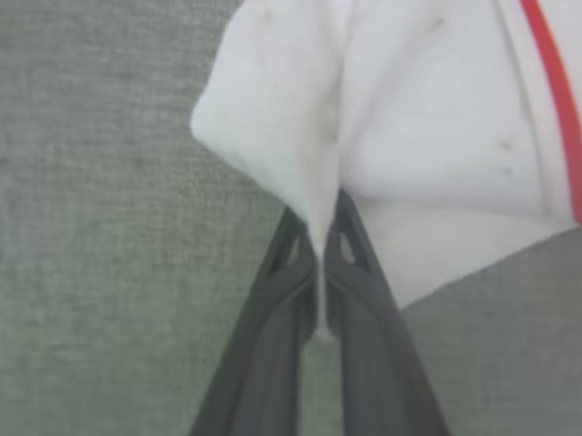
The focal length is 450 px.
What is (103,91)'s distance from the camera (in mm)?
110

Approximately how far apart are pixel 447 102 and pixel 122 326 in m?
0.10

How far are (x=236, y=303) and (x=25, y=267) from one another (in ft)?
0.17

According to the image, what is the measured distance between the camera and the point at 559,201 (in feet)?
0.33

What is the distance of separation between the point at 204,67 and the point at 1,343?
0.08 meters

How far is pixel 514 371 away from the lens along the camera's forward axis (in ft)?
0.37

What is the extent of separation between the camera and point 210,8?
4.22 inches

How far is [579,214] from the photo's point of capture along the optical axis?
10.4 cm

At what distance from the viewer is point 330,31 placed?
0.10 metres

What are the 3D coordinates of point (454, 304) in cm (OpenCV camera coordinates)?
(4.1, 2.2, 11.1)

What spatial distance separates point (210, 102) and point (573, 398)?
4.68 inches

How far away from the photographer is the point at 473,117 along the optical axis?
9.9 centimetres

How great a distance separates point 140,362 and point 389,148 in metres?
0.08

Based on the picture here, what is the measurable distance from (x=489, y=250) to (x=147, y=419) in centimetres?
9.4

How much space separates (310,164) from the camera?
96 millimetres

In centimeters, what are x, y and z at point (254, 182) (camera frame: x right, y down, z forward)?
(-0.9, -0.9, 11.0)

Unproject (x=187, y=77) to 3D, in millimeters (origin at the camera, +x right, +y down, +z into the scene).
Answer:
(-25, -34, 109)

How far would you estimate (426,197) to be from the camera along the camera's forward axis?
0.339 ft
